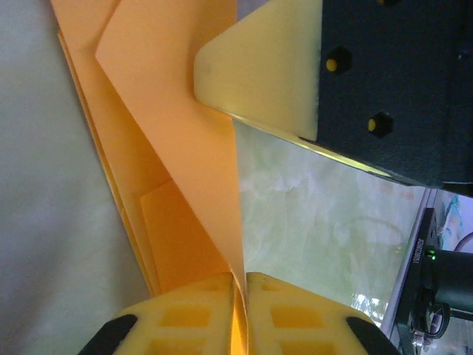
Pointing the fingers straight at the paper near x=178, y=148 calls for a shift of 1.7 centimetres to the left and 4.0 centimetres up.
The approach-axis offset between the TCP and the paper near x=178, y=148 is 0.6 centimetres.
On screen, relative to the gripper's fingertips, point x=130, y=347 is lower.
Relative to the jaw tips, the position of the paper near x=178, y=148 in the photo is higher.
